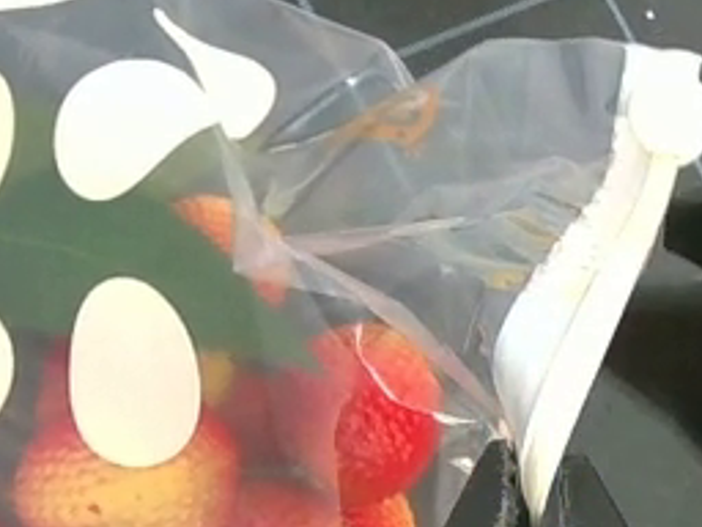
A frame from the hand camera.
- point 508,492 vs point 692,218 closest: Point 508,492.
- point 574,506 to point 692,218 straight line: 127 millimetres.
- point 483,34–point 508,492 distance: 253 millimetres.
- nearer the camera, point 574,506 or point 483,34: Point 574,506.
